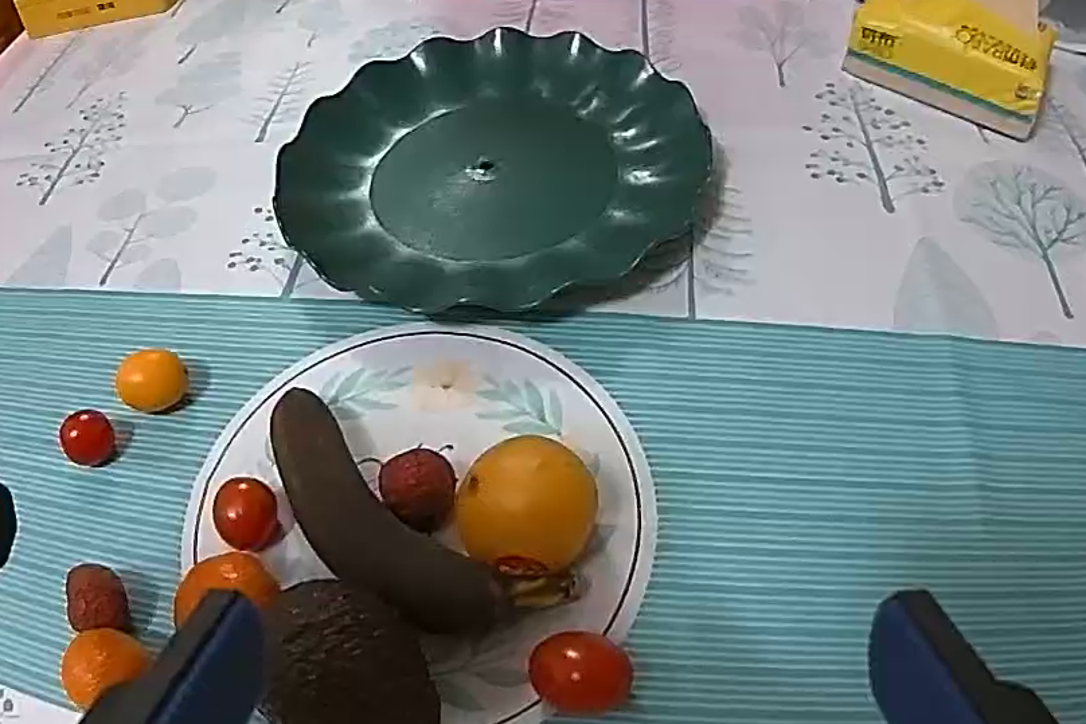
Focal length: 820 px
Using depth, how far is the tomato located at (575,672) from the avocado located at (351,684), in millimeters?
76
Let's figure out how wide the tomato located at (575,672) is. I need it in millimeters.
36
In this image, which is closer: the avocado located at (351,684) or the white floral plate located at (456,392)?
avocado
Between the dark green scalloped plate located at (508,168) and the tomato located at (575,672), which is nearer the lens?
tomato
